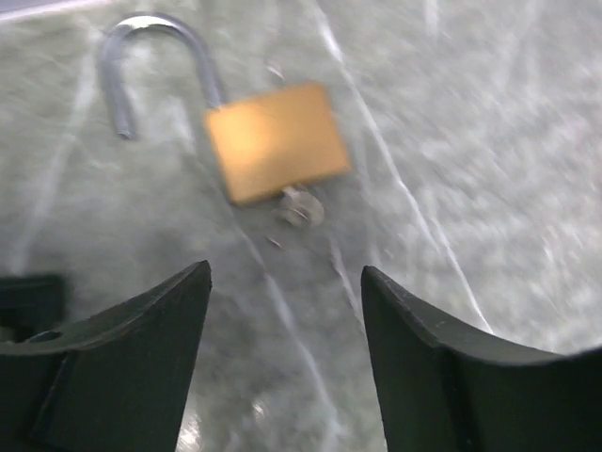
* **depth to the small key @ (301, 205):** 211 millimeters
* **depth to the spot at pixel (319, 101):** 198 millimeters
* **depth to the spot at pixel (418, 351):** 77 millimeters
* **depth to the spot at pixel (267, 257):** 206 millimeters
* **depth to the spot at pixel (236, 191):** 188 millimeters
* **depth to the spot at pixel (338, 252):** 214 millimeters
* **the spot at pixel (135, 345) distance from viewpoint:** 84 millimeters
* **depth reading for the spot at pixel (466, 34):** 235 millimeters
